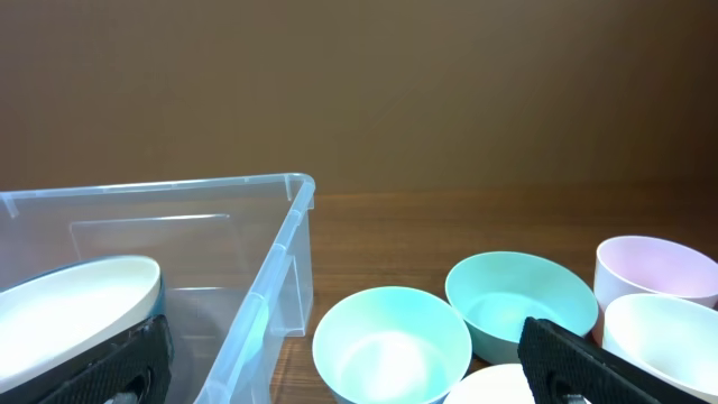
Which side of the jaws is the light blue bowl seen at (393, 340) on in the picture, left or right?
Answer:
right
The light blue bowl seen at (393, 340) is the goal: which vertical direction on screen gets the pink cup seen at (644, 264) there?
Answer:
down
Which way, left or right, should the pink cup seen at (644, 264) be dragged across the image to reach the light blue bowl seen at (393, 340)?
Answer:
left
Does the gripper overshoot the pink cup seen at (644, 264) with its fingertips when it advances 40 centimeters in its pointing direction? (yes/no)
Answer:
yes
